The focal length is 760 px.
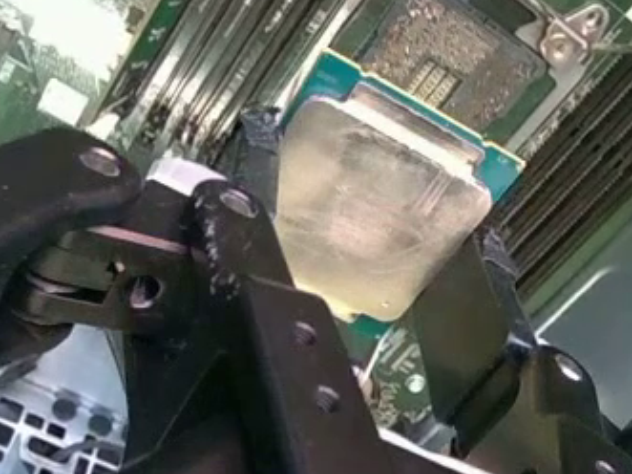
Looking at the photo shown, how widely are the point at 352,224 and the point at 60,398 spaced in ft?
0.742

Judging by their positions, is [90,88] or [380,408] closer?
[90,88]

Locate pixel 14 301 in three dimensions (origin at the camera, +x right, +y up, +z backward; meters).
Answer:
(-0.039, -0.008, -0.097)

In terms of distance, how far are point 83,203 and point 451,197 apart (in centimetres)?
7.4

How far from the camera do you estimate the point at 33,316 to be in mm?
97

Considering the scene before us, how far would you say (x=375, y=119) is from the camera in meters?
0.137

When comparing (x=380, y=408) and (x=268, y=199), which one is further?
(x=380, y=408)

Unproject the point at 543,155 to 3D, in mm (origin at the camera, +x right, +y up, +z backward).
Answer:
(76, 27, -253)

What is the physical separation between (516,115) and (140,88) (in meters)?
0.120

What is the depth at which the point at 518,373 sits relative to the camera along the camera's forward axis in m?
0.120

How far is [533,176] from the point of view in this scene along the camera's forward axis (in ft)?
0.842

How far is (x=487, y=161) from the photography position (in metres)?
0.144

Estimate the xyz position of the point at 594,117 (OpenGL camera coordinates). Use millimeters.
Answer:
(90, 38, -244)

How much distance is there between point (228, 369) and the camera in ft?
0.289

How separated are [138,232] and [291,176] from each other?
44 millimetres

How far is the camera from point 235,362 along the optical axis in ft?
0.277

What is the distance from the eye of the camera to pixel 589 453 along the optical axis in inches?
3.74

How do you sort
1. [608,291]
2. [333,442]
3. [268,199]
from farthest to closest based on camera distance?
1. [608,291]
2. [268,199]
3. [333,442]

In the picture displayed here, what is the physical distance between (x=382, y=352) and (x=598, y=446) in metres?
0.202

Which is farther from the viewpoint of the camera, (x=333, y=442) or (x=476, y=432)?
(x=476, y=432)

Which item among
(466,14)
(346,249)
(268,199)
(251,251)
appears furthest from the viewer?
(466,14)

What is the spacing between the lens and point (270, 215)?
122mm

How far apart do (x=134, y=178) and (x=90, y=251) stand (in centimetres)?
1.3
